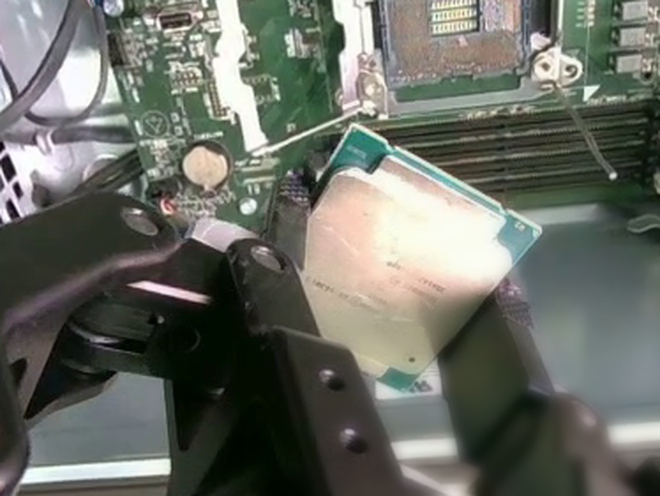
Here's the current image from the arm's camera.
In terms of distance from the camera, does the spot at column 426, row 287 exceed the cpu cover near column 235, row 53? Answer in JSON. {"estimate": false}
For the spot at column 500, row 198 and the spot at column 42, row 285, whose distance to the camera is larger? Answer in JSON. {"estimate": "spot at column 500, row 198"}
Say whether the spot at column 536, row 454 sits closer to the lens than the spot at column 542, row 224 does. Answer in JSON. {"estimate": true}
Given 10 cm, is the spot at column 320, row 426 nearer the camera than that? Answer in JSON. {"estimate": true}
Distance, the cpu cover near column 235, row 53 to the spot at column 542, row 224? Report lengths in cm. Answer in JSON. {"estimate_cm": 16.2}
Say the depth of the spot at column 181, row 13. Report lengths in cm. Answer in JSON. {"estimate_cm": 27.8}
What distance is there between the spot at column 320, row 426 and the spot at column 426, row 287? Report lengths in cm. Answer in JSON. {"estimate_cm": 7.6}
